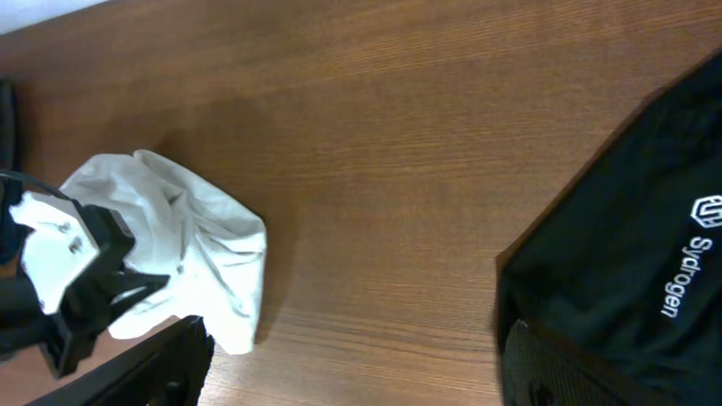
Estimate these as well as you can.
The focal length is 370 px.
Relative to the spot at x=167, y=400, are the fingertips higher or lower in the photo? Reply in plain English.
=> In the photo, the fingertips appear higher than the spot at x=167, y=400.
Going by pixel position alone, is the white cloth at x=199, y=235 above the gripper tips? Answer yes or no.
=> Yes.
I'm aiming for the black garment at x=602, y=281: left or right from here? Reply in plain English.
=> Hmm, right.
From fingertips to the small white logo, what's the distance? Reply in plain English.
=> The gap is 30.4 centimeters.
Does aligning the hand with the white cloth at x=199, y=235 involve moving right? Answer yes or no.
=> no
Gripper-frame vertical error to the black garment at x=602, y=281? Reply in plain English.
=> Move the gripper 10.5 centimeters down.
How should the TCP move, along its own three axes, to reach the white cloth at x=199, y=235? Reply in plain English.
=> Shift 16.3 centimeters left, 11.4 centimeters down and 25.1 centimeters forward.
